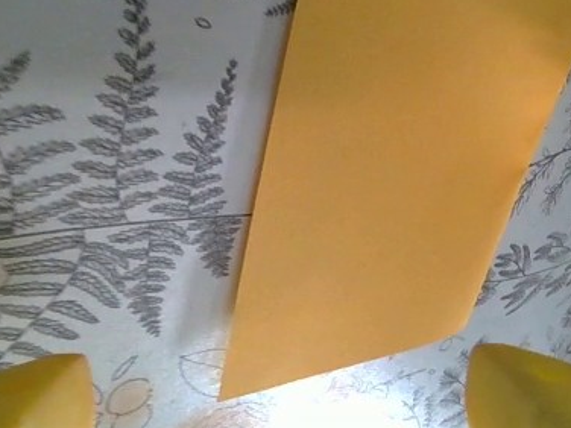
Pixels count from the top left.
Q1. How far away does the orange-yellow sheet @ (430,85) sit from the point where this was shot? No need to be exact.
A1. 14 cm

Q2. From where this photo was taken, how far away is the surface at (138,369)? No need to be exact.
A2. 13 cm

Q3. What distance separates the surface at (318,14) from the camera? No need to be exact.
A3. 11 cm

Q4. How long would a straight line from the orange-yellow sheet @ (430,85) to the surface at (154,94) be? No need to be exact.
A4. 7 cm

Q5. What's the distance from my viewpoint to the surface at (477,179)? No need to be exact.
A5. 17 cm

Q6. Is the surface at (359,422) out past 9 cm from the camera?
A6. Yes

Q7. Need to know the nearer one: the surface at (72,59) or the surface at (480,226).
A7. The surface at (72,59)

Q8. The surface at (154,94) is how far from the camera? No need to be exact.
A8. 10 cm

